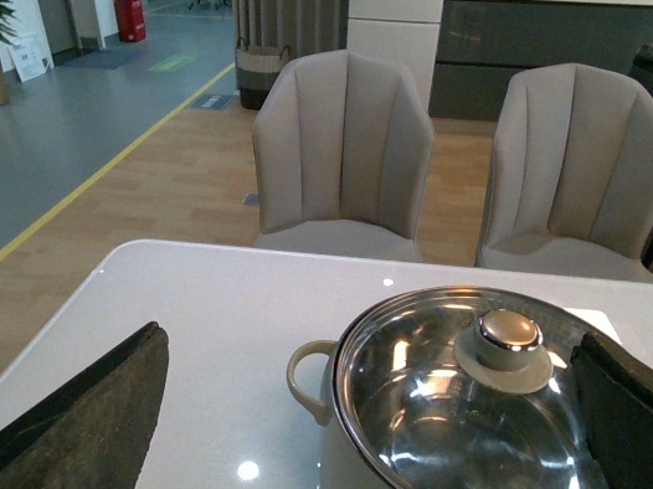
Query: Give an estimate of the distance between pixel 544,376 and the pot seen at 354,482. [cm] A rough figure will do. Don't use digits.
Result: fifteen centimetres
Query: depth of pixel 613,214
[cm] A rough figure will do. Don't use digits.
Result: one hundred thirty-six centimetres
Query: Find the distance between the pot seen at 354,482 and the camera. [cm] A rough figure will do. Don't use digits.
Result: thirty-four centimetres
